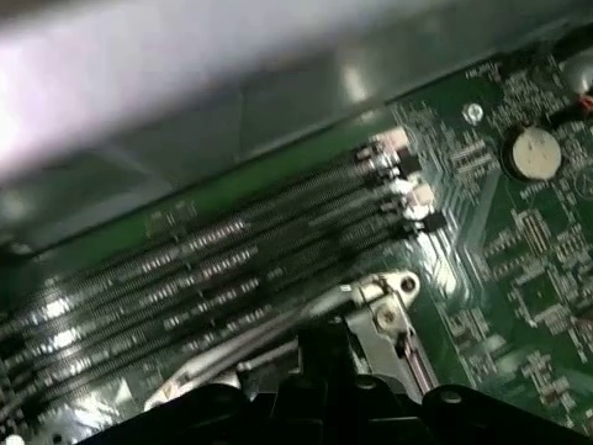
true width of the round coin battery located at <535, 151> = 22 millimeters
